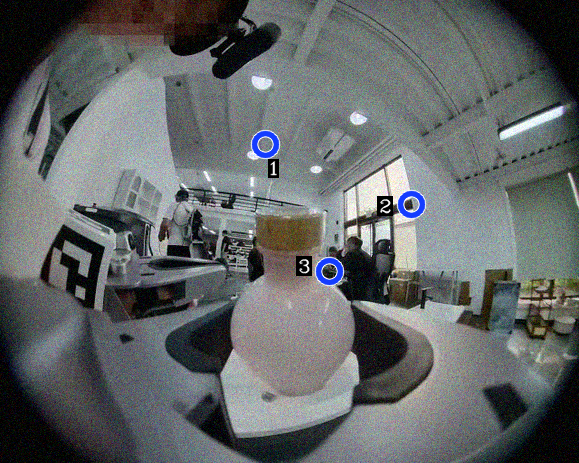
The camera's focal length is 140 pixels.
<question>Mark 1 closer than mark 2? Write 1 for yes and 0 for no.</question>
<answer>0</answer>
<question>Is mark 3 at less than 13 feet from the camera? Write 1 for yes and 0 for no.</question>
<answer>1</answer>
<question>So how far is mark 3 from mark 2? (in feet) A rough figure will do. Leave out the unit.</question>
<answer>10</answer>
